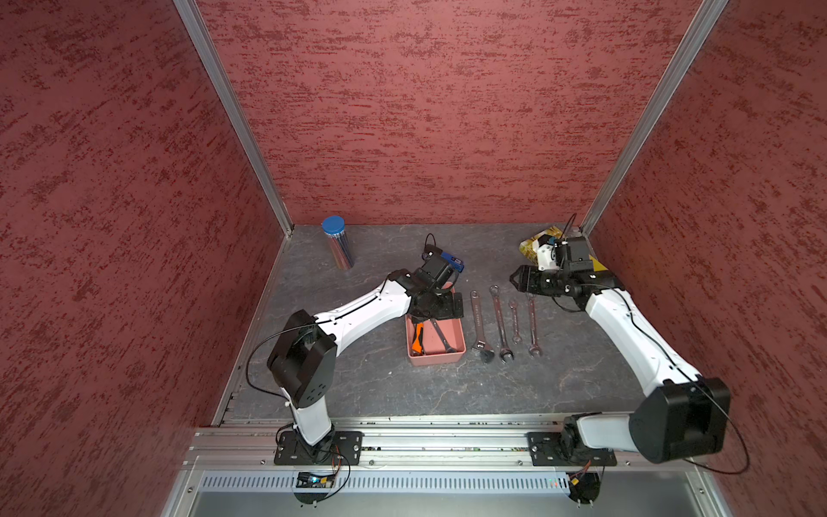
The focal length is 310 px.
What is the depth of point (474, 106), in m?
0.896
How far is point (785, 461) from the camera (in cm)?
58.1
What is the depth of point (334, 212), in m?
1.226
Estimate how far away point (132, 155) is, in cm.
59.8
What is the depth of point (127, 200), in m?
0.590
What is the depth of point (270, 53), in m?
0.798
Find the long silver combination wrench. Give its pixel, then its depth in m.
(487, 353), 0.913 m
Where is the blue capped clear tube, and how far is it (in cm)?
(333, 226), 95.4 cm
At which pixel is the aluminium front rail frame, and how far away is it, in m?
(456, 468), 0.735 m
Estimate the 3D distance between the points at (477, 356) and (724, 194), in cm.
70.5
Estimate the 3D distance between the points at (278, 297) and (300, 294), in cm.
7.3
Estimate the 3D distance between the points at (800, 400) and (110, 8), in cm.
142.1
